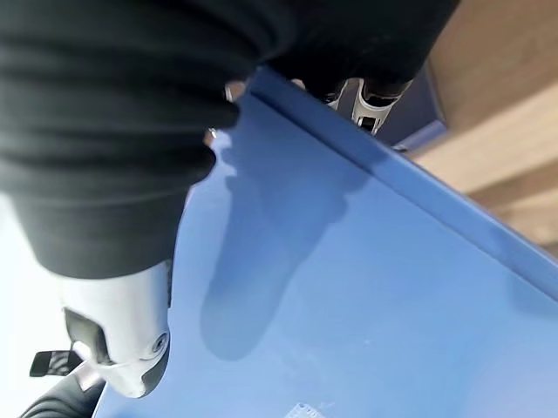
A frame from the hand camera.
Would the spot at pixel <125, 60> be farther from the viewpoint than the spot at pixel <380, 368>? Write 1 for yes and 0 for no.

0

For this image, determine the depth of the spot at pixel <497, 354>. Answer in mm. No need to be exact.

114

Looking at this photo, what's the depth of the spot at pixel <390, 342>? Answer in mm. No need to be exact.

113

camera to the spot at pixel <324, 396> distance pls
Answer in mm. No need to be exact.

122

Which object, the spot at pixel <289, 45> or the spot at pixel <527, 279>, has more distance to the camera?

spot at pixel <527, 279>

How much is the distance from the spot at pixel <125, 60> to the spot at pixel <289, 45>? Answer in mm. No need to be exact.

38

